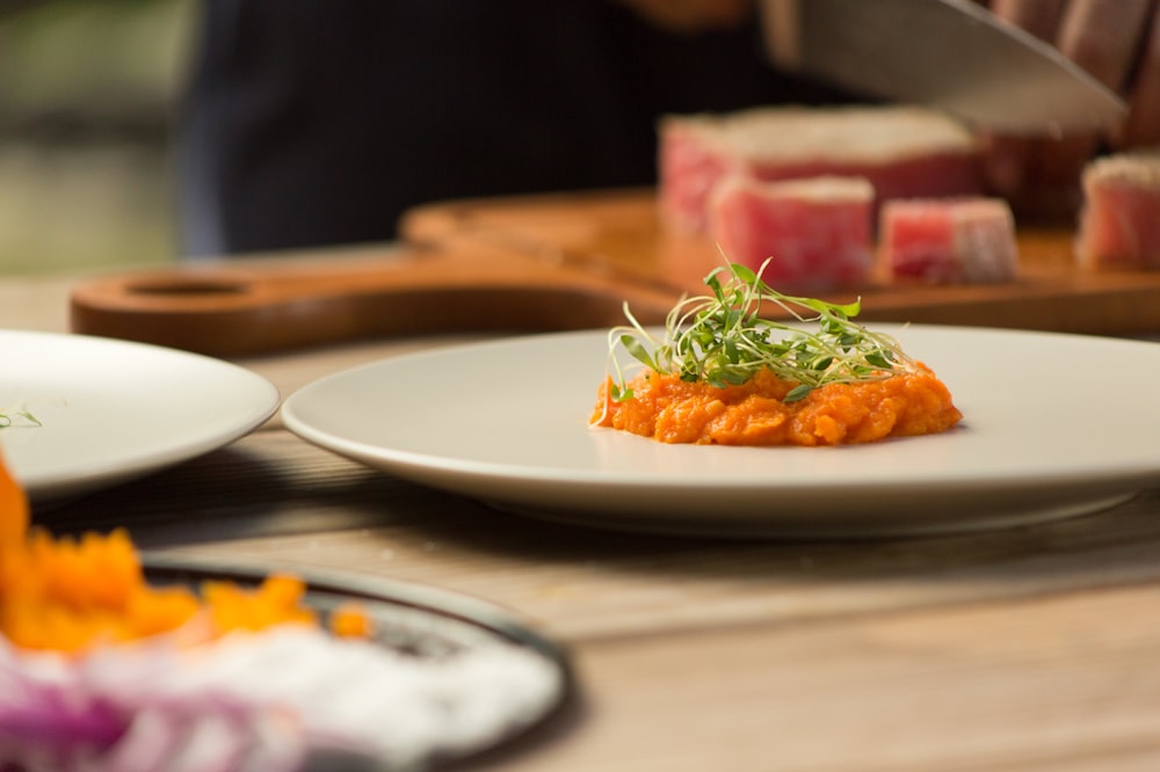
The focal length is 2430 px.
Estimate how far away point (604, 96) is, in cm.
124.9
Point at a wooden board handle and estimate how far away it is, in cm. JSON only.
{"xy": [349, 299], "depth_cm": 79.3}
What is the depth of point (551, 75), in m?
1.233
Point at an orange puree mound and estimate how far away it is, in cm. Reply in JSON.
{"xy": [777, 417], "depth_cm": 55.3}
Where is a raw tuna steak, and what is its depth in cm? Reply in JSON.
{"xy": [812, 152], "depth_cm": 96.0}
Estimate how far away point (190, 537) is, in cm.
53.1
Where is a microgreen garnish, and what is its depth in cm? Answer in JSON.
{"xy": [755, 340], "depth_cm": 57.7}
